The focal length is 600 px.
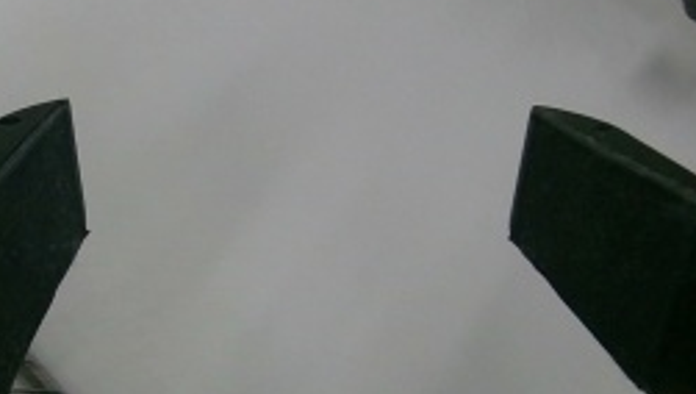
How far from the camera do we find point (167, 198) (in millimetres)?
228

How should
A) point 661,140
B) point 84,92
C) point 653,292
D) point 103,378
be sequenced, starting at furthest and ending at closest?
point 661,140
point 84,92
point 103,378
point 653,292

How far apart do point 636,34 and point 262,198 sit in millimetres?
189

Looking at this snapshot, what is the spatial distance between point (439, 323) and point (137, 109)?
0.14 m

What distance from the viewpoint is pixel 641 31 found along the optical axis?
0.961ft

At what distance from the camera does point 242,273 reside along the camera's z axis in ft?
0.74

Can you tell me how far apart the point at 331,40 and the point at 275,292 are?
11.1 cm

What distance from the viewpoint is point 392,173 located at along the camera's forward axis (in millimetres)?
245

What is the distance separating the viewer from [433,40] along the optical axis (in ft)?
0.89

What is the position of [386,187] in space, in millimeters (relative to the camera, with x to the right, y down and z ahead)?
(14, -4, 243)

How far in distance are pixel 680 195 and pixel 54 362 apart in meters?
0.20

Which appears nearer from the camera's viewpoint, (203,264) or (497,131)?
(203,264)

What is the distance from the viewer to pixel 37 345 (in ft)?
0.66

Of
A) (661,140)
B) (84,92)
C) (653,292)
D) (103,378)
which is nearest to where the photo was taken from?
(653,292)

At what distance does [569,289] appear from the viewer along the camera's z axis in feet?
0.33

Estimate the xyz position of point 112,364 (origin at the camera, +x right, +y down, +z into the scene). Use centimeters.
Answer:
(-8.2, 5.9, 20.4)

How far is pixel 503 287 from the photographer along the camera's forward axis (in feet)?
0.79

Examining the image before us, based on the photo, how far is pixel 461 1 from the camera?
0.28 meters

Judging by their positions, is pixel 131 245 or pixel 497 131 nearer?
pixel 131 245

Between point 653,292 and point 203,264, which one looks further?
point 203,264

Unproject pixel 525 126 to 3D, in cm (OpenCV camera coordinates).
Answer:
(7.3, -3.0, 26.5)

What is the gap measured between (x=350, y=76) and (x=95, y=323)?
141mm

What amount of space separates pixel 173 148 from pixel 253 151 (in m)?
0.03
